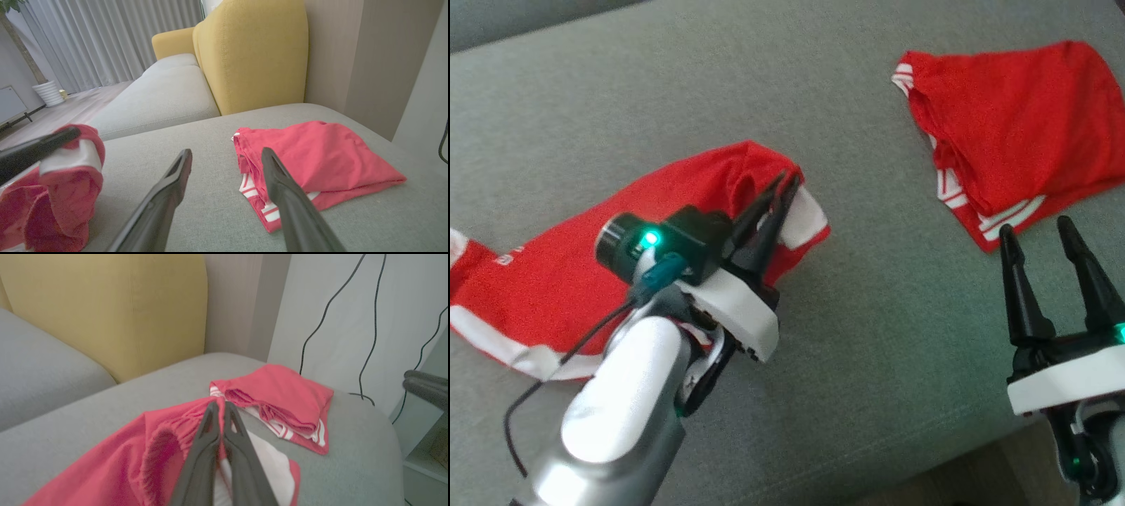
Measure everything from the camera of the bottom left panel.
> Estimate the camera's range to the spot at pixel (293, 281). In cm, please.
74.1cm
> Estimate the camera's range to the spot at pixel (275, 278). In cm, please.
66.7cm
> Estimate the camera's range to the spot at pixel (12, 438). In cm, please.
22.9cm
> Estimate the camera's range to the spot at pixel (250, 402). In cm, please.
31.2cm
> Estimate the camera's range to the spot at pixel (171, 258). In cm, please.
49.2cm
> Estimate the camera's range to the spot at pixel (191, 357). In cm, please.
67.8cm
